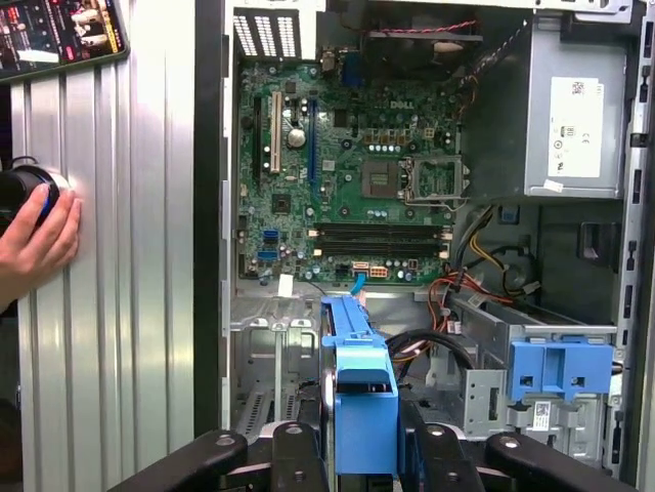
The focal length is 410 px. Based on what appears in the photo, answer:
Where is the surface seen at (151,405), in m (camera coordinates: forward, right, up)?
(0.485, -0.212, -0.186)

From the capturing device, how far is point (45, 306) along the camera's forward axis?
474 millimetres

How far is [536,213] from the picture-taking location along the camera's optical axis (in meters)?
0.480

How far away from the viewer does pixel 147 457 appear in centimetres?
49.0

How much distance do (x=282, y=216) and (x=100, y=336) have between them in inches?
10.37

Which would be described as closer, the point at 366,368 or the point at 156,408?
the point at 366,368

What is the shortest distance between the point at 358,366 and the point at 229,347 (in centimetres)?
20.4

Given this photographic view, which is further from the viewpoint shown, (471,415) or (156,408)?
(156,408)

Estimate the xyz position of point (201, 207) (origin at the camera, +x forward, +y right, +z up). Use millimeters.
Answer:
(301, -94, 32)

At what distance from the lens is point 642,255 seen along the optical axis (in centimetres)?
31.9

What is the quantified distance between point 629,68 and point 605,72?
0.66 inches

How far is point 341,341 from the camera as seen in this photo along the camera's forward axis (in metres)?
0.158

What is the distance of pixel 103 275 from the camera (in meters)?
0.475

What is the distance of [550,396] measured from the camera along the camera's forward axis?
1.087 feet

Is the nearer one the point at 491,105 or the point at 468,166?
the point at 491,105

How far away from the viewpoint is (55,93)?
46.1 centimetres

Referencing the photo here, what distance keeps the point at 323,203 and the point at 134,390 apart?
32.0 centimetres
